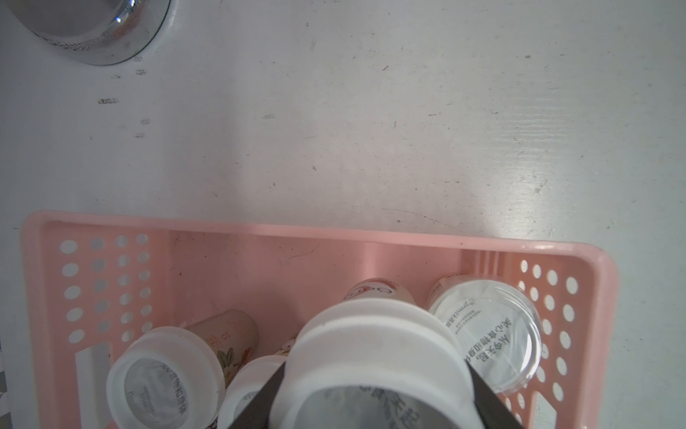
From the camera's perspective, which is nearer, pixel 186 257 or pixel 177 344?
pixel 177 344

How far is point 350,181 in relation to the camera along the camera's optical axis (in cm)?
21.1

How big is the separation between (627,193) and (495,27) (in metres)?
0.160

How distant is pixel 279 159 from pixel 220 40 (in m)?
0.109

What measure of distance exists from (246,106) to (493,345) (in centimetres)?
25.5

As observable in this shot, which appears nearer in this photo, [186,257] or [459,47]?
[459,47]

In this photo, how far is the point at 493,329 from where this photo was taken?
13.1cm

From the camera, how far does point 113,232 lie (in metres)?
0.207

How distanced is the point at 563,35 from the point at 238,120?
10.61 inches

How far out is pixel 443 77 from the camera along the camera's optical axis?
194mm

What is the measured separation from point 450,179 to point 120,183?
310 millimetres

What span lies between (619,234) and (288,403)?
0.859 feet

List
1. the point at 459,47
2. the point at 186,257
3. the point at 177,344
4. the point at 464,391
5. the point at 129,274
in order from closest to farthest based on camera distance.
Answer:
the point at 464,391 < the point at 177,344 < the point at 459,47 < the point at 129,274 < the point at 186,257

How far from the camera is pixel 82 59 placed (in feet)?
0.812

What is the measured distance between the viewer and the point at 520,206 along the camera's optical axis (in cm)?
18.6

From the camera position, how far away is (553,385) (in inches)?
4.84

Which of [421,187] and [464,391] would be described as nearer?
[464,391]

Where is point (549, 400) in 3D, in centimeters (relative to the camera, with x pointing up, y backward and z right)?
(-10.1, -12.3, 11.9)

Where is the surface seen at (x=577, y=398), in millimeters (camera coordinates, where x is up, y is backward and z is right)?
(-88, -107, 120)

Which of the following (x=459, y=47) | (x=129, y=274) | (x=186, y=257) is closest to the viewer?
(x=459, y=47)

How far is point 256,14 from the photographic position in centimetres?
22.2

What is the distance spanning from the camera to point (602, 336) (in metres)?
0.104

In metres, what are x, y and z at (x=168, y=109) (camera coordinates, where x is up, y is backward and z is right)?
(0.090, -0.242, -0.159)
